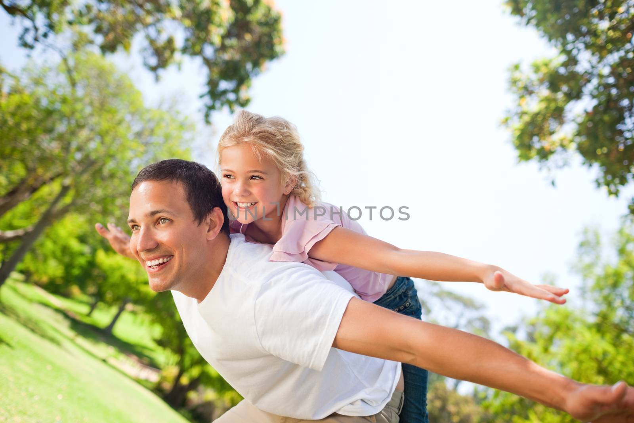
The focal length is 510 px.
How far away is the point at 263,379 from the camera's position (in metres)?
2.18

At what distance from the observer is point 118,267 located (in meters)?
28.2

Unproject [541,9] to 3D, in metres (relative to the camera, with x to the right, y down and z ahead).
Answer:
(2.87, -2.58, 6.48)

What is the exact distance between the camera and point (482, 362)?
1.49 metres

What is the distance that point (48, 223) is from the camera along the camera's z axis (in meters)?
15.6

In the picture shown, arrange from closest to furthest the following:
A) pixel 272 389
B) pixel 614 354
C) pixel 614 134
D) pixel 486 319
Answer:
pixel 272 389 → pixel 614 134 → pixel 614 354 → pixel 486 319

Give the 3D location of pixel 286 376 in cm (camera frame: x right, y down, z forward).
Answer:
(-13, 70, 216)

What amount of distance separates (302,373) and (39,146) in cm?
1359

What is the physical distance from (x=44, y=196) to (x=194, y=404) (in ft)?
37.2

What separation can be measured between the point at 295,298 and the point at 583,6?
6110 millimetres

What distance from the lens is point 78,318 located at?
3278 cm

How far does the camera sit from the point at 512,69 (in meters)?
8.38

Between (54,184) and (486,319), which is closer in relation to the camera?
(54,184)

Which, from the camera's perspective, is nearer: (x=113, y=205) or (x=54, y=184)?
(x=113, y=205)

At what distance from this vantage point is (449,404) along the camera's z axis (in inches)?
757

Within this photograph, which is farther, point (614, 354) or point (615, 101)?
point (614, 354)

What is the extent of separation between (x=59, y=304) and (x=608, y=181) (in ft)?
117

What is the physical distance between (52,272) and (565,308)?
2813 cm

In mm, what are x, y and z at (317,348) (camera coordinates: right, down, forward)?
(3, 482, 1788)

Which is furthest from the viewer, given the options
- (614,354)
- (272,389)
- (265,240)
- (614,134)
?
(614,354)

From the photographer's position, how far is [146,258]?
87.8 inches

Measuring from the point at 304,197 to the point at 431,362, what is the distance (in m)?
1.36

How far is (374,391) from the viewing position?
90.1 inches
